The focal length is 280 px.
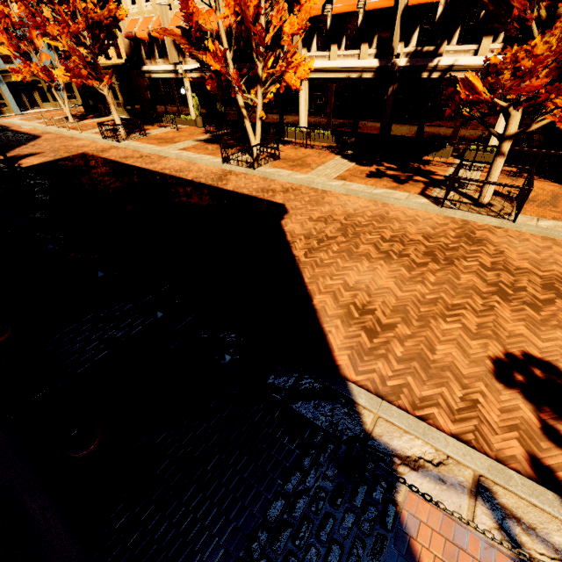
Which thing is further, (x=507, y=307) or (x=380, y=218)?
(x=380, y=218)

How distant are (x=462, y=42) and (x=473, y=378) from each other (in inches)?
550

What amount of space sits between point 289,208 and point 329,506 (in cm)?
840

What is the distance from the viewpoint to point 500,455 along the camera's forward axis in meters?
3.72

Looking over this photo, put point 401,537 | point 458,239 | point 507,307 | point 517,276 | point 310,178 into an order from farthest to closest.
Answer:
point 310,178 > point 458,239 > point 517,276 > point 507,307 > point 401,537

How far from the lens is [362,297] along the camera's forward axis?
6191 millimetres

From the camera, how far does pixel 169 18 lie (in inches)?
716

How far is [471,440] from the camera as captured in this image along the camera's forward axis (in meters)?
3.87

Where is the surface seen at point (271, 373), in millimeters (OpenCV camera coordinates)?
(-152, 1526, 4629)

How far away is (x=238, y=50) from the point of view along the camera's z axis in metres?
17.1

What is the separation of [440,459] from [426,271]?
4.36 meters

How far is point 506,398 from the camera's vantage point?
4.32 metres

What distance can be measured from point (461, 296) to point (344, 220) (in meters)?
4.14

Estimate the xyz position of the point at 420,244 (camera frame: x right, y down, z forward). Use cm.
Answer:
(385, -101, 777)

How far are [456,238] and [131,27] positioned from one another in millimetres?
25880

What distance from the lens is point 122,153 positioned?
16625 millimetres

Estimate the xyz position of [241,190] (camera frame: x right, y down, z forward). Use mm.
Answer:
(-1610, -3626, 11320)

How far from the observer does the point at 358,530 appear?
10.1ft

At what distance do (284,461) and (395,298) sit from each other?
158 inches

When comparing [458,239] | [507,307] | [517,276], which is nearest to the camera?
[507,307]

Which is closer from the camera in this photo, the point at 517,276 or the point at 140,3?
the point at 517,276

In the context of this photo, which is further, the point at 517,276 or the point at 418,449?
the point at 517,276

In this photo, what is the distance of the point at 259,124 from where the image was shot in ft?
41.4
